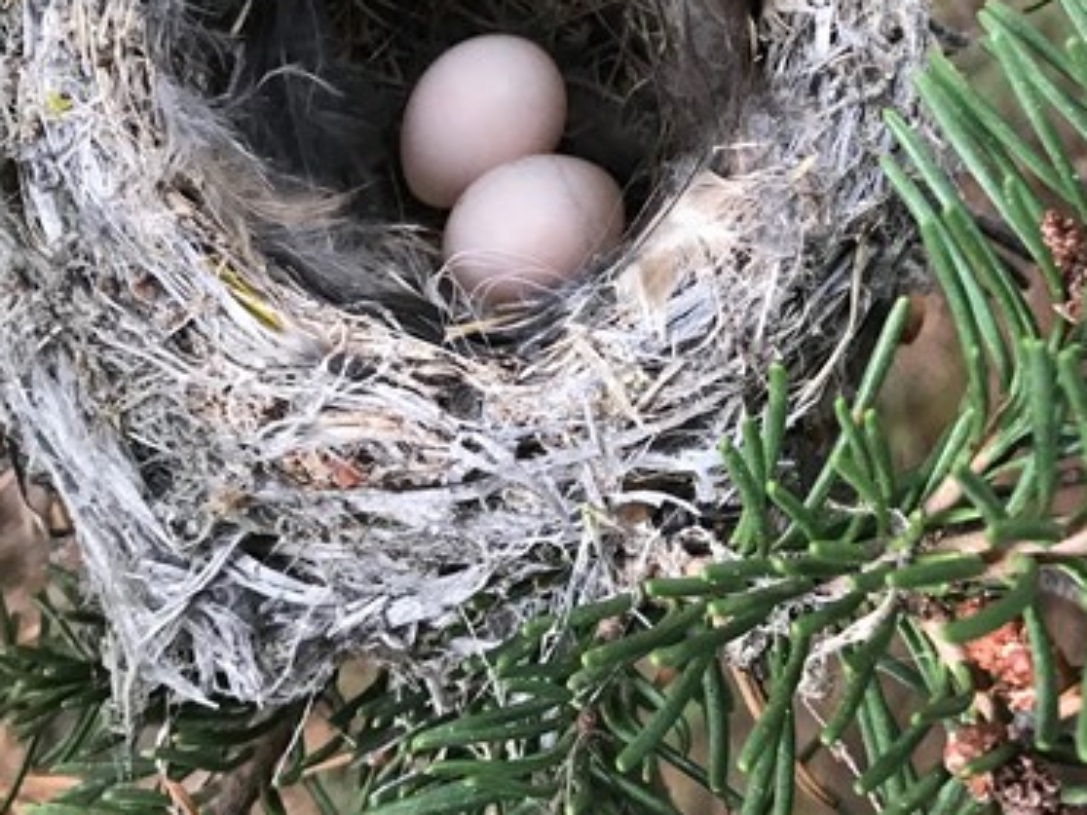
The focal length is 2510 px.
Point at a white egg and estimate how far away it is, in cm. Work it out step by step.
Position in the image: (530, 229)
Endpoints: (448, 270), (618, 185)
Apparent span = √((618 - 448)² + (270 - 185)²) = 190 px
Physical span ≈ 1.8 cm
Depth = focal length · physical span / apparent span = 2510 · 1.8 / 190 = 23.8 cm
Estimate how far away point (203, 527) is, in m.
0.181
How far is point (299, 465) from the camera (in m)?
0.185
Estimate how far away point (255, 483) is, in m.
0.183
